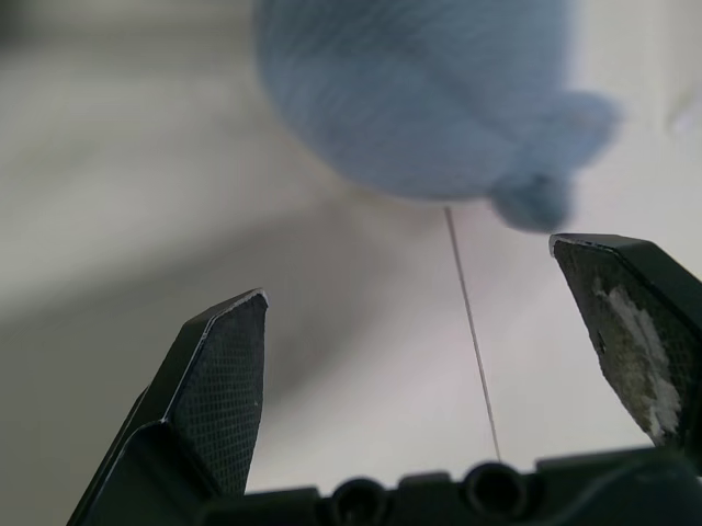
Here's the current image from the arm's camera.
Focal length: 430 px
From where this photo was taken, how far away is the spot at (669, 308) in mm? Leave out the unit.
Answer: 64
please estimate depth for the spot at (584, 286)
Report lengths in mm. Leave out the unit.
Answer: 90
From where this photo was taken, how far away is the spot at (252, 308) in mm? Leave out the unit.
Answer: 102
how far away is the spot at (172, 235) from the camera in this shot
Report lengths in mm. Leave out the unit.
Answer: 121
Please report the distance between the lens and the spot at (565, 250). Report lengths in mm. Leave out the unit.
Answer: 97
Tell me the distance between the camera and the spot at (486, 362). Report lengths in mm. Leave out the unit.
Answer: 210
